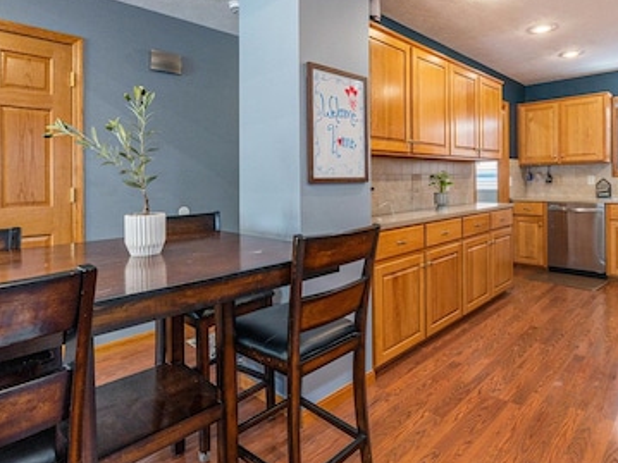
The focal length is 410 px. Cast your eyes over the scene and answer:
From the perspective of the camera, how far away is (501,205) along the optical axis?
12.4 ft

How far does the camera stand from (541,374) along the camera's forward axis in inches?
98.6

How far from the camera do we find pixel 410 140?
2.88m

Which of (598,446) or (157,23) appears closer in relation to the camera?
(598,446)

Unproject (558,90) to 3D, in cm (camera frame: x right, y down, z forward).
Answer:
(331, -187, 498)

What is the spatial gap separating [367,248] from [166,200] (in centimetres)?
230

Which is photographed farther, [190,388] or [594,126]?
[594,126]

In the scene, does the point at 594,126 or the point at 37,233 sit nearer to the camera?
the point at 37,233

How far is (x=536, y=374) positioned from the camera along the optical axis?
2509 mm

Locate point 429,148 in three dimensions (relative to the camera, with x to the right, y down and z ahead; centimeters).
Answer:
(95, -65, 307)

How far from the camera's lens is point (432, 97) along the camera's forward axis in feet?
10.0

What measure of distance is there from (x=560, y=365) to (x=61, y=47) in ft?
12.6

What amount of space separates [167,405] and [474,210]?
2.78m

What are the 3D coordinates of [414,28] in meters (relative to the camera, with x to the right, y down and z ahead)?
(0.92, -1.78, 3.32)

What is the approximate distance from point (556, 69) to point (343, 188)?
157 inches

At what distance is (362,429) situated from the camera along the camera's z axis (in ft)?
5.57

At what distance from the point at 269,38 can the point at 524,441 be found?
2.31 meters

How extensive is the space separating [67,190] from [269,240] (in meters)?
1.75

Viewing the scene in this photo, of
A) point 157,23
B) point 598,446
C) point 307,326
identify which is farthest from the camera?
point 157,23

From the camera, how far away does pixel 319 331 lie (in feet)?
5.34

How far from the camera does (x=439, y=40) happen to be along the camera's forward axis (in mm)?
3631

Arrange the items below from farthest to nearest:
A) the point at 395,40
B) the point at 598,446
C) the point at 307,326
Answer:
the point at 395,40, the point at 598,446, the point at 307,326

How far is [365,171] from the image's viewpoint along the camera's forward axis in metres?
2.37
